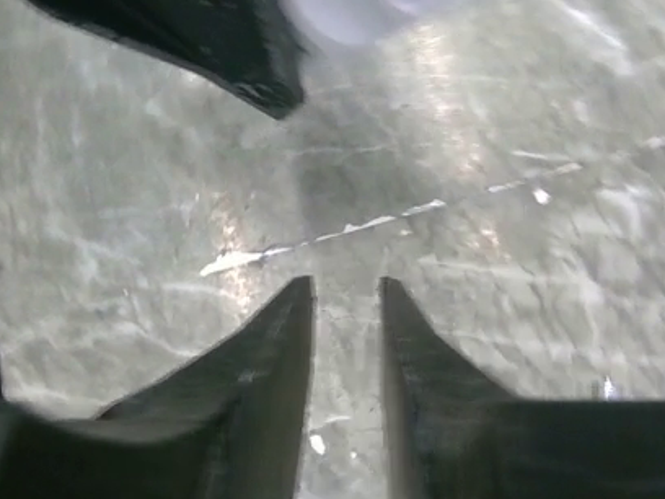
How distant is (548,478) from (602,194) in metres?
0.263

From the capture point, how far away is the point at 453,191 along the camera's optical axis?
281mm

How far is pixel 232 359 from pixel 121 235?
22.2 cm

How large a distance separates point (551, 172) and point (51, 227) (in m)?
0.232

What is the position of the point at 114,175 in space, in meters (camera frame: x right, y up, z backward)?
(-0.103, 0.035, -0.308)

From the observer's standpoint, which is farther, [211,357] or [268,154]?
[268,154]

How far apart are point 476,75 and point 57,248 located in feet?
0.692

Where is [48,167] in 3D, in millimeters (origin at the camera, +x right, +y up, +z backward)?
(-137, 40, -314)

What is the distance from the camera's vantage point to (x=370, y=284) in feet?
0.921

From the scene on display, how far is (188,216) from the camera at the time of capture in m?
0.299

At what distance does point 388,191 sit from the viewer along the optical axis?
28.6 centimetres

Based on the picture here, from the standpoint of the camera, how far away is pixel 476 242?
277 millimetres

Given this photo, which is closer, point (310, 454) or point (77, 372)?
point (310, 454)

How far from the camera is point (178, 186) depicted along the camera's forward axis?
302mm

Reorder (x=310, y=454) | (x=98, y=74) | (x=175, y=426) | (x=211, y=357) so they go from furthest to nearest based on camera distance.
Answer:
(x=98, y=74)
(x=310, y=454)
(x=211, y=357)
(x=175, y=426)

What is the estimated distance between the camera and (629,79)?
0.277 metres

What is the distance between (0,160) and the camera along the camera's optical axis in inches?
12.54

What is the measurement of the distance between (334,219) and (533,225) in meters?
0.087

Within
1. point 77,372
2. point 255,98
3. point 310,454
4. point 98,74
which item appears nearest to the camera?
point 255,98

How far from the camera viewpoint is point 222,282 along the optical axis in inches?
11.46

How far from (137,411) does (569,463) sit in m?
0.057

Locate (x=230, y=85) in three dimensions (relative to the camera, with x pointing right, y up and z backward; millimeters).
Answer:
(-29, 46, -180)

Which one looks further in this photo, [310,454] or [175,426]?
[310,454]
